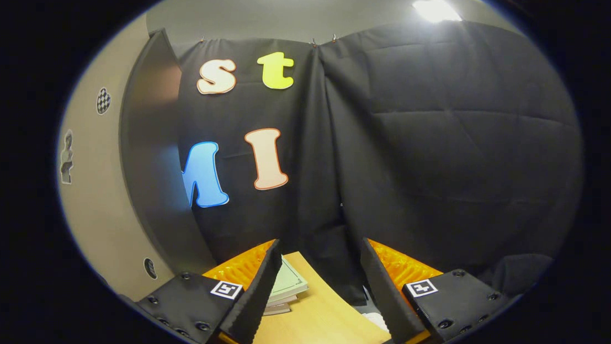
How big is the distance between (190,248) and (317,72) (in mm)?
1076

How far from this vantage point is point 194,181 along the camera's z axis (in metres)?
0.635

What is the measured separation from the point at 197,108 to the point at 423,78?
3.165 ft

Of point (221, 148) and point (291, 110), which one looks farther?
point (291, 110)

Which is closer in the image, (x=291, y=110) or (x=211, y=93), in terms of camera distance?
(x=211, y=93)

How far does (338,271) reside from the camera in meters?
0.944

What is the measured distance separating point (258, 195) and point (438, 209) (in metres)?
0.800

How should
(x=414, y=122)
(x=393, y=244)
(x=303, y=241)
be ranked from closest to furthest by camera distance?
(x=414, y=122) → (x=393, y=244) → (x=303, y=241)

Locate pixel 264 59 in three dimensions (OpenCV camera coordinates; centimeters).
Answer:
(-23.9, -69.2, 75.8)

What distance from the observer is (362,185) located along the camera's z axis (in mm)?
765

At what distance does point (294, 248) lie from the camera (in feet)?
3.094

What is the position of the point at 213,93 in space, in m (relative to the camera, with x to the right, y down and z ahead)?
(-0.432, -0.402, 0.654)

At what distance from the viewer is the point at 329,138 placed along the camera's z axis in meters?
0.868

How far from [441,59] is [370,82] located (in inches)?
14.82

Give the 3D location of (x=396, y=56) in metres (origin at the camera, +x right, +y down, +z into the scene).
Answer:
(0.398, -0.602, 0.558)

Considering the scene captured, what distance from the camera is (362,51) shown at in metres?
0.669

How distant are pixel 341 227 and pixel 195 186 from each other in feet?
2.515

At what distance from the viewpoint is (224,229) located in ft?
2.402

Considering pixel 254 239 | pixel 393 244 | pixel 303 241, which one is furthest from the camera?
pixel 303 241

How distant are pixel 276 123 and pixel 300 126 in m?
0.128

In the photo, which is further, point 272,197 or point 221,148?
point 272,197

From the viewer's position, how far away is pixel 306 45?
0.860 metres

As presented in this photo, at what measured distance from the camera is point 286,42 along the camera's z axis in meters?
0.807
